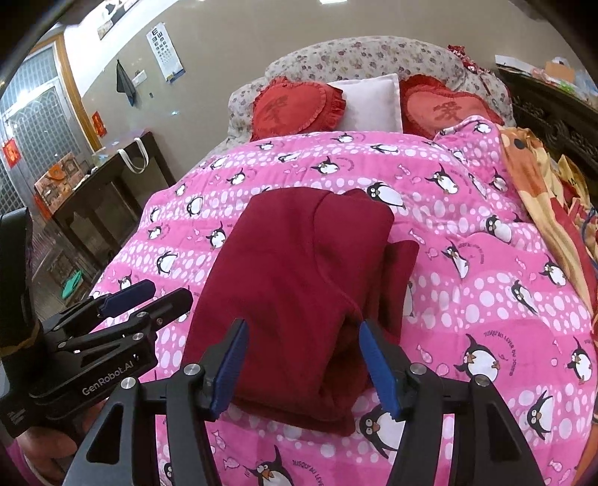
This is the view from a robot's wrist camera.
For the log: distance between point (400, 383) and point (250, 394)?
(A) 0.118 metres
(B) 0.077 metres
Answer: (A) 0.118 metres
Point (388, 316) — depth?
(A) 0.190 metres
(B) 0.101 metres
Answer: (A) 0.190 metres
Can you tell how far point (266, 165) is from the camera?
(A) 0.234 metres
(B) 0.815 metres
(C) 0.125 metres
(D) 0.437 metres
Answer: (D) 0.437 metres
Check whether the distance from the camera to point (463, 376) exceeds 0.3 metres.
(A) No
(B) Yes
Answer: (A) No
Is point (147, 111) set back farther from the camera than point (400, 383)?
(A) No
(B) Yes
Answer: (B) Yes
camera distance: point (156, 327) less than point (250, 394)?
(A) No
(B) Yes
Answer: (B) Yes
Estimate the true distance between point (463, 376) and point (147, 111).
(A) 9.747 metres
(B) 2.161 metres
(C) 20.702 metres
(D) 4.589 metres
Answer: (B) 2.161 metres
From point (388, 316), how far is point (156, 327)?
(A) 0.182 metres
(B) 0.396 metres
(C) 0.268 metres
(D) 0.584 metres
Answer: (A) 0.182 metres
